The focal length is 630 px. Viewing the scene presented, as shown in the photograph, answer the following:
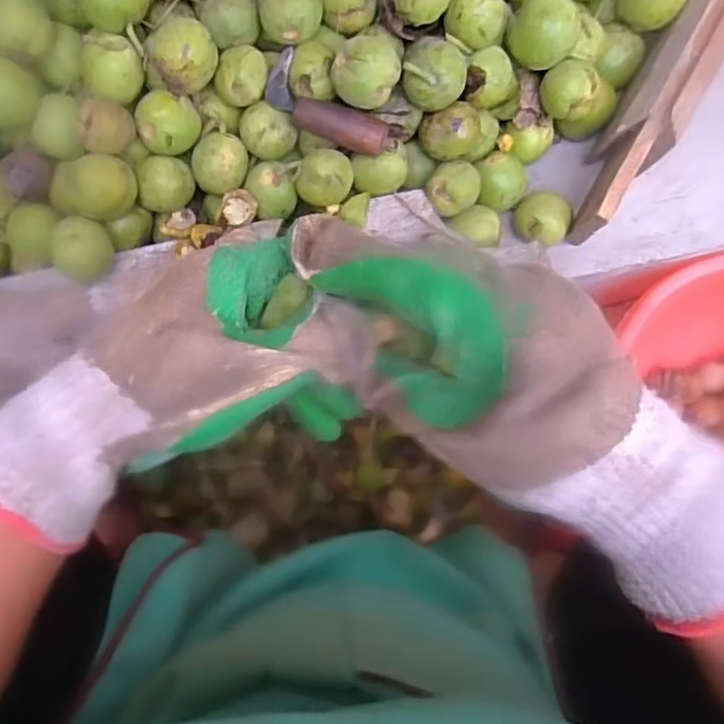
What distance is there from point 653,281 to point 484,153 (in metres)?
0.19

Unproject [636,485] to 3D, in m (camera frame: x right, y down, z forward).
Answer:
(0.092, 0.042, 0.223)

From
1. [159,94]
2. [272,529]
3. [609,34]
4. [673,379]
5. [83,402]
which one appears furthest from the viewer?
[673,379]

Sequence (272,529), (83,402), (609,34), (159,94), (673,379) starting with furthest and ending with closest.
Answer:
(673,379) > (272,529) > (609,34) > (159,94) > (83,402)

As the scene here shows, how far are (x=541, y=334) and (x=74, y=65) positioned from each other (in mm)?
421

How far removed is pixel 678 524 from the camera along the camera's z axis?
0.22 metres

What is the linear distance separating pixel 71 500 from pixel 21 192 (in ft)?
1.00

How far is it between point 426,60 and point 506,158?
0.11 meters

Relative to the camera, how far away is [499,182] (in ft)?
1.70

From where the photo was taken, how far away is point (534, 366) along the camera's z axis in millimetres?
217

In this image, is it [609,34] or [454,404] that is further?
[609,34]

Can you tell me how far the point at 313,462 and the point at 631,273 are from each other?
34.9 centimetres

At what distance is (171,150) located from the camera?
1.495 ft

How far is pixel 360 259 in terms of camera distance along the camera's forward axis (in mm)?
235

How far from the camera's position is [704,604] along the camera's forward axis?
222mm

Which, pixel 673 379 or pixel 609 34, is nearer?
pixel 609 34

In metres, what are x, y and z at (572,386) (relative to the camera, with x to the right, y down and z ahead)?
(0.070, 0.008, 0.218)

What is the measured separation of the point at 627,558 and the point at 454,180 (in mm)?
330

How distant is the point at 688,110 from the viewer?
48.2cm

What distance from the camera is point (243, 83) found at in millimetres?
449

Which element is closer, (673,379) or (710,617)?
(710,617)

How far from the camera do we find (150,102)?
444mm

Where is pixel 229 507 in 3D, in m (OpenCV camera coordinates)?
(-0.138, 0.150, 0.635)
